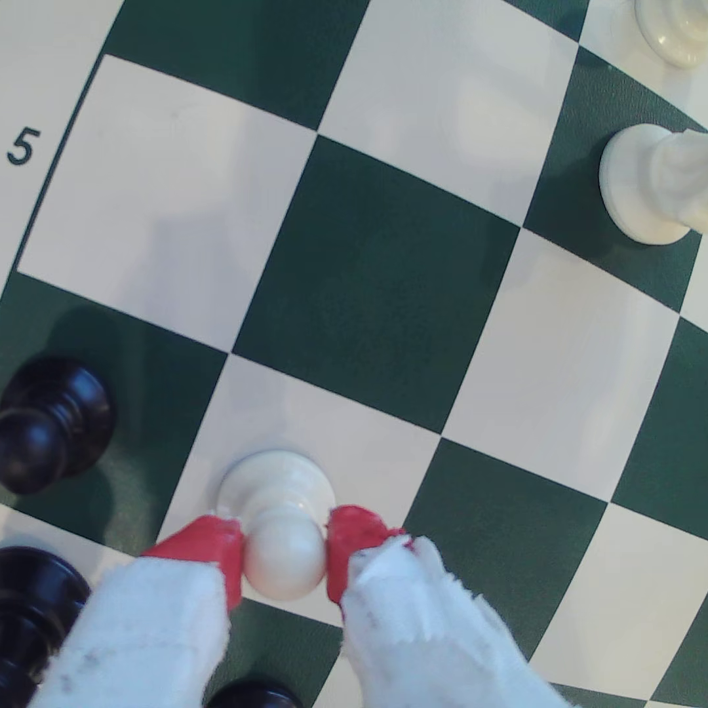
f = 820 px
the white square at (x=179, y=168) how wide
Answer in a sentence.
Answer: In reality, the white square at (x=179, y=168) is 3.6 centimeters wide.
